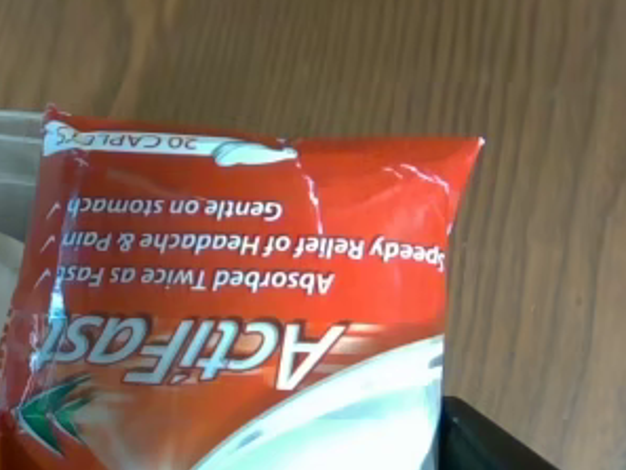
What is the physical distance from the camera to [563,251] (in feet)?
0.759

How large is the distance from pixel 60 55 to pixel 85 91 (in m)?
0.025

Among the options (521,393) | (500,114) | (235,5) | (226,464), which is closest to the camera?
(226,464)

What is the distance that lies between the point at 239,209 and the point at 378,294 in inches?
0.80

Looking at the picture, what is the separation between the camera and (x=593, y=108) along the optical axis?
9.56 inches

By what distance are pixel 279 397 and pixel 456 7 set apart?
0.702 feet

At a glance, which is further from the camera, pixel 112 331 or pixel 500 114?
pixel 500 114

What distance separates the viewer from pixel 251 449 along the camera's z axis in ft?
0.265

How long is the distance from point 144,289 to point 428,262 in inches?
1.43

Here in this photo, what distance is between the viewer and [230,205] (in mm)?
87

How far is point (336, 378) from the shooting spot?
8.5 centimetres

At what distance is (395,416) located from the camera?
0.086 meters

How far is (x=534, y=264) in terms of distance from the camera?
9.12 inches

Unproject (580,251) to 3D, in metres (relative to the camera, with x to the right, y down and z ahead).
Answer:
(0.082, 0.005, 0.230)

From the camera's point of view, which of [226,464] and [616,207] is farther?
[616,207]

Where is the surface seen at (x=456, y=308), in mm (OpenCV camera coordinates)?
(44, 23, 231)

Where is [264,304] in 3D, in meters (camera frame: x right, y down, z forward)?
(-0.006, 0.008, 0.085)

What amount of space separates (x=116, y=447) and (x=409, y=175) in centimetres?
5.0

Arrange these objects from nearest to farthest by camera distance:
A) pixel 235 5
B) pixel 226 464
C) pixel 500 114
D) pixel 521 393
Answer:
pixel 226 464 < pixel 521 393 < pixel 500 114 < pixel 235 5

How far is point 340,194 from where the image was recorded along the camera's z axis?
90 millimetres

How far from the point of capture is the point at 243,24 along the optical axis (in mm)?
275

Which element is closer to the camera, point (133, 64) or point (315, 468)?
point (315, 468)
